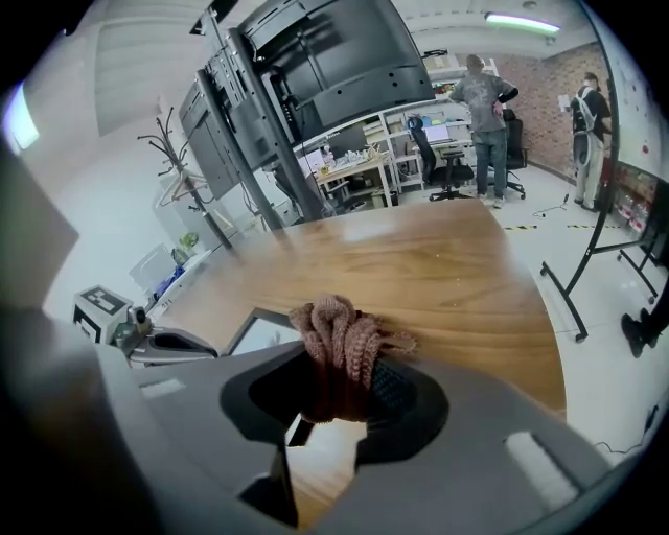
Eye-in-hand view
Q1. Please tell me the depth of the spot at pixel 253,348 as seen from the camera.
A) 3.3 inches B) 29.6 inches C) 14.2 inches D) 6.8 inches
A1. D)

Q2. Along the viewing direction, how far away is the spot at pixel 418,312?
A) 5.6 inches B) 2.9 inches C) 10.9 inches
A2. A)

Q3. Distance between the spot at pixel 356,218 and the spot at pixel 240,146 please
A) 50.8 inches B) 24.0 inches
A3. B)

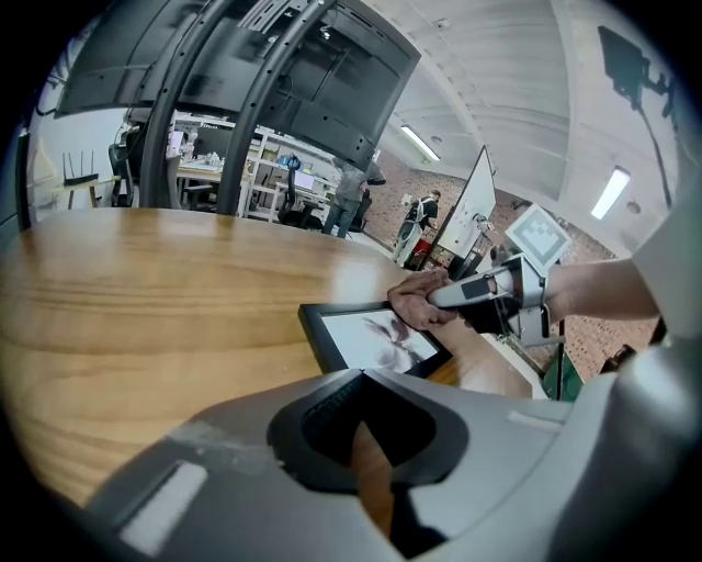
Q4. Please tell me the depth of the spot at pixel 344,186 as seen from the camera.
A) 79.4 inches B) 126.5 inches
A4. A)

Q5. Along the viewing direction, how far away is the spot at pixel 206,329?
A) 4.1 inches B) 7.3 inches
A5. A)

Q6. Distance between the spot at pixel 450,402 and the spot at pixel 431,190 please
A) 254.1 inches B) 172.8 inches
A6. B)

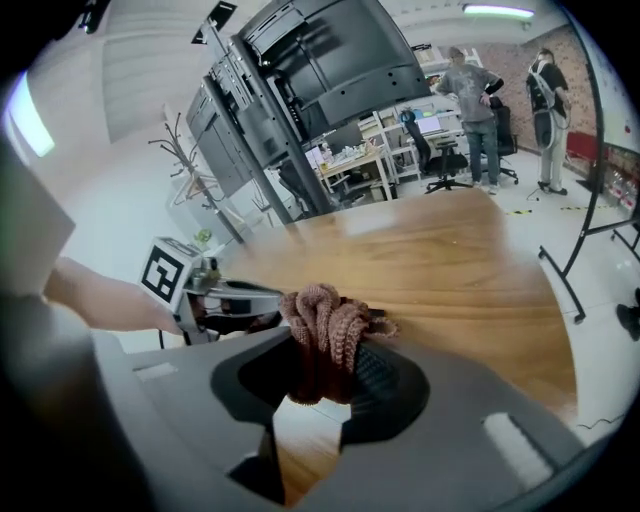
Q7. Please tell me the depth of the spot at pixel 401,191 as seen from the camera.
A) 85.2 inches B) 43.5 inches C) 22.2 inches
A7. A)

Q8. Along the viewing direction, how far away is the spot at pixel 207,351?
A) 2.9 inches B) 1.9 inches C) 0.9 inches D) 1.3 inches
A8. B)

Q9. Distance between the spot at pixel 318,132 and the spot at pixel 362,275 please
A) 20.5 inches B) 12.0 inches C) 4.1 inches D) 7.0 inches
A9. A)

